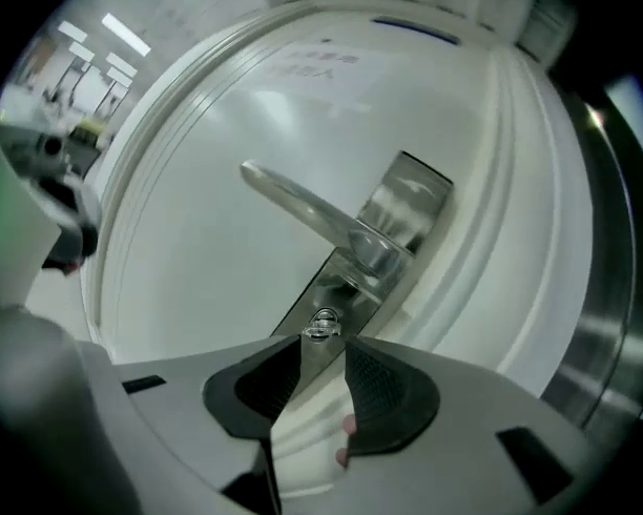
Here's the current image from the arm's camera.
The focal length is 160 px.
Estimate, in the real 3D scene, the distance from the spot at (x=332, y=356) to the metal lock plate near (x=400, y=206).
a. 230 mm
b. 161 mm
b.

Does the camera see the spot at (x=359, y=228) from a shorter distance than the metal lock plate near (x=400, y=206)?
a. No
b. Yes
b.

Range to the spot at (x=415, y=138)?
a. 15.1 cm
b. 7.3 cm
a.

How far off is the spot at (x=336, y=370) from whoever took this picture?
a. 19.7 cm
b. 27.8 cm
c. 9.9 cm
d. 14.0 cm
d.

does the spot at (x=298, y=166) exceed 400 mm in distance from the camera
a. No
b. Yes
a.

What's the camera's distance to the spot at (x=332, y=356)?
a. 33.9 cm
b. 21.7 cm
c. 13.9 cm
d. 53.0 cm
c.

